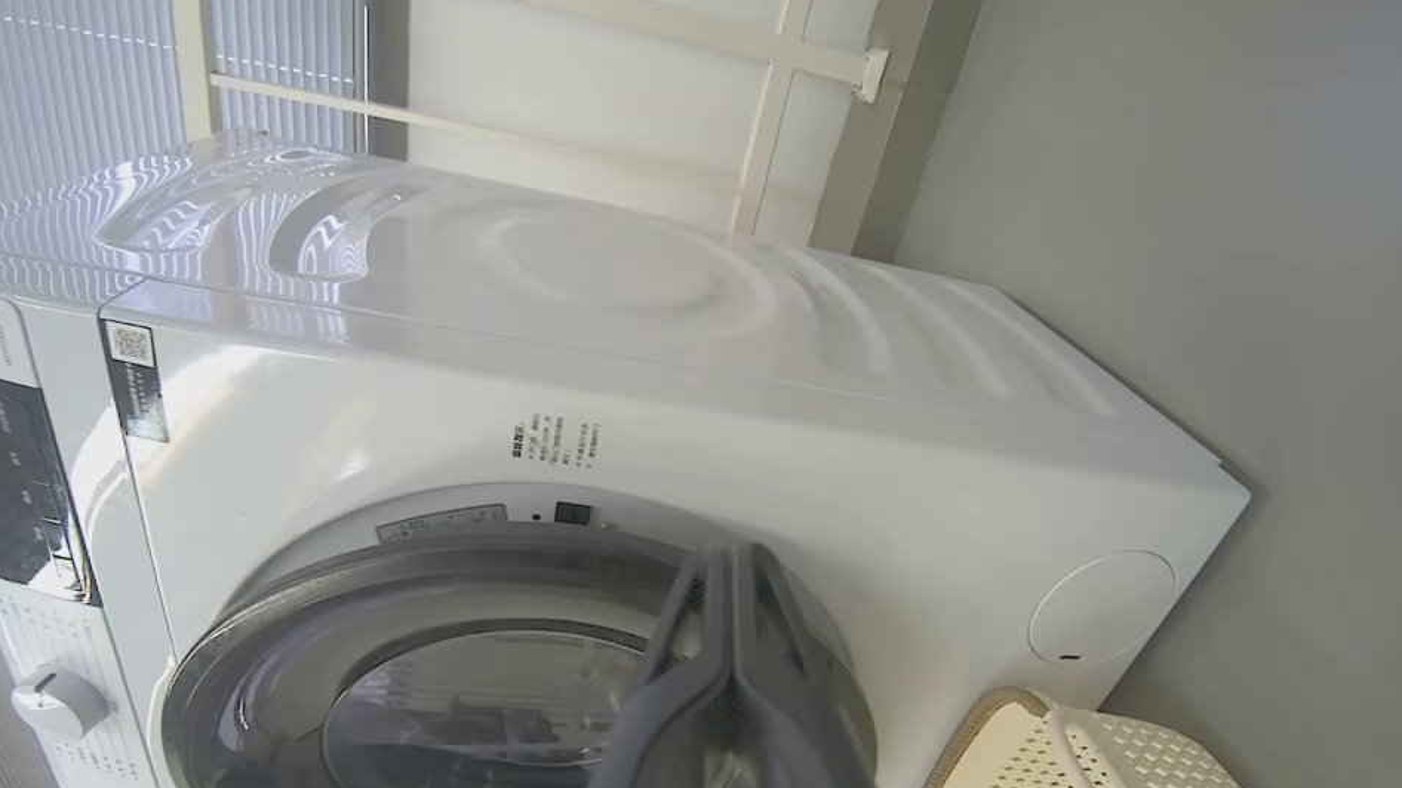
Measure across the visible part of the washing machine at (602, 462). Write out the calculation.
Real size ≈ 81.6 cm
Edges: (2, 650), (1042, 325)
Apparent size = √((1042 - 2)² + (650 - 325)²) = 1090 px
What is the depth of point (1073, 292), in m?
0.689
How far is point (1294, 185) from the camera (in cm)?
47.5
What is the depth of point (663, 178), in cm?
112.1
